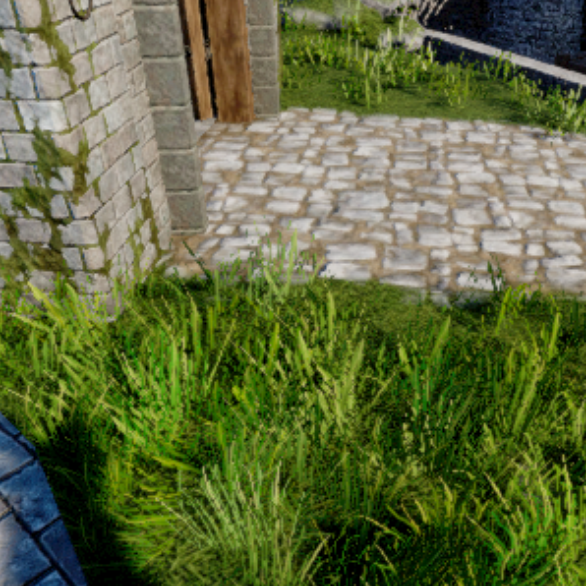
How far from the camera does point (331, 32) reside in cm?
1301

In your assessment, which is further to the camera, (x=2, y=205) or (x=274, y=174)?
(x=274, y=174)

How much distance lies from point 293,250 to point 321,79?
20.4 ft

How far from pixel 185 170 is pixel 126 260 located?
1083mm

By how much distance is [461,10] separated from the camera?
837 inches

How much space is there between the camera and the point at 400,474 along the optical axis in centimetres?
302

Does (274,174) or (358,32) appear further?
(358,32)

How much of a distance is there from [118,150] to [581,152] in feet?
17.9

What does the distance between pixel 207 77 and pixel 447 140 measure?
311 centimetres

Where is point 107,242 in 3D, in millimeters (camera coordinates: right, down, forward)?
(-1221, -331, 4471)

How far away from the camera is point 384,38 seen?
12.9 metres

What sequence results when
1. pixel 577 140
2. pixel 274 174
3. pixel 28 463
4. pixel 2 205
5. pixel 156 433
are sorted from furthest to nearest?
pixel 577 140, pixel 274 174, pixel 2 205, pixel 156 433, pixel 28 463

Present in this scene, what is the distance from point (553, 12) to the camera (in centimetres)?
1973

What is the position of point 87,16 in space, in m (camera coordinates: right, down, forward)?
(-1.19, -1.64, 4.00)

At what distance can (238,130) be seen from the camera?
8.17 m

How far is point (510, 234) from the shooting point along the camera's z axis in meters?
5.60

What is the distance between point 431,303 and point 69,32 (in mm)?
2925

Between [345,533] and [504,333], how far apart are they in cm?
206

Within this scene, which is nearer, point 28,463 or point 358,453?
point 28,463

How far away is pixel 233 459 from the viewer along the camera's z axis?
3251 mm

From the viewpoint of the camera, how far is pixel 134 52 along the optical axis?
4.87m

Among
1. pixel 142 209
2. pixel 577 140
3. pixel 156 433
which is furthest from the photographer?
pixel 577 140

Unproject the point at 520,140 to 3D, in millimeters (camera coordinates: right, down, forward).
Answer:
(2872, -1903, 7654)
